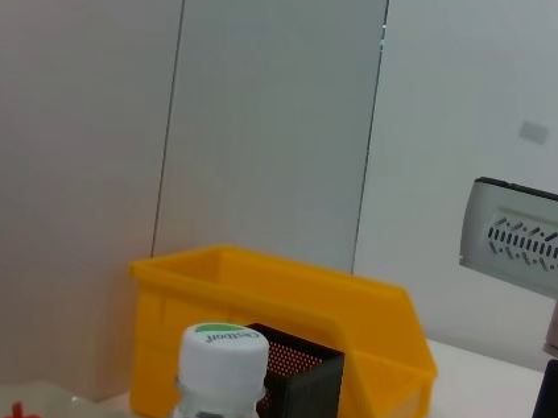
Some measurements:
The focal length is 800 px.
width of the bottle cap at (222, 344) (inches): 1.2
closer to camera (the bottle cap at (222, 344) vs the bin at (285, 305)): bottle cap
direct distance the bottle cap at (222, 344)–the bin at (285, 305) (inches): 11.4
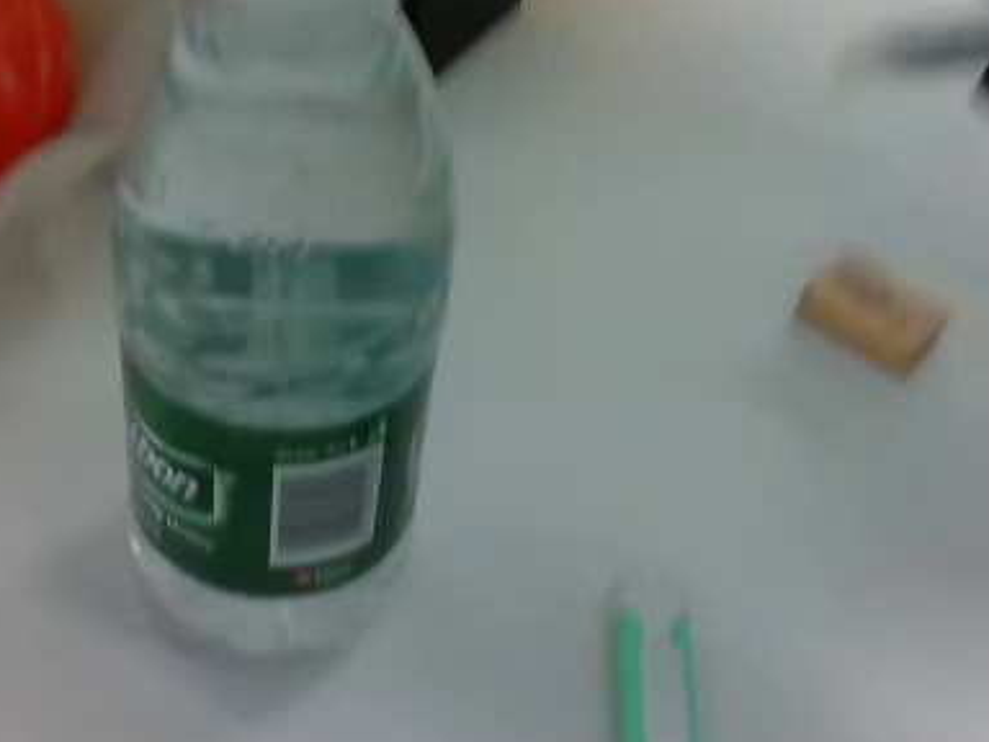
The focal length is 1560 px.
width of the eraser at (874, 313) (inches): 1.3
